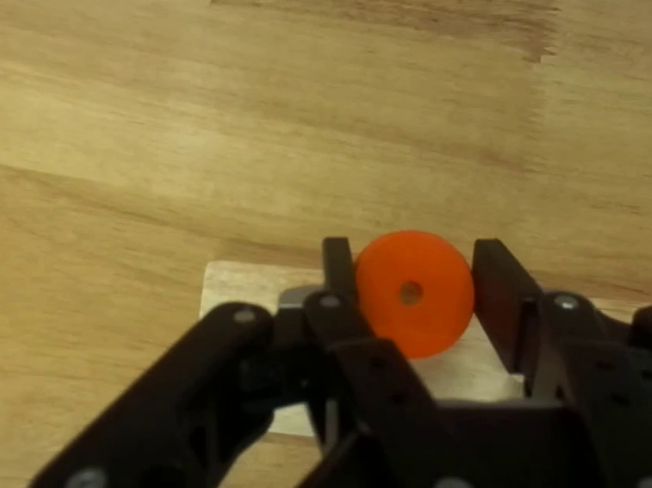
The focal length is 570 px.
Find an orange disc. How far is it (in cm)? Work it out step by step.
Position in the image: (411, 267)
Endpoints: (407, 231), (424, 355)
Size in the image = √((424 - 407)² + (355 - 231)²) = 125 px
Physical size ≈ 3.7 cm
Distance = focal length × physical size / size in the image = 570 × 3.7 / 125 = 16.9 cm
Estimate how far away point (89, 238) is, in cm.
20.6
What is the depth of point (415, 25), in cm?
22.3
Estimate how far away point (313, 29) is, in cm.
22.3
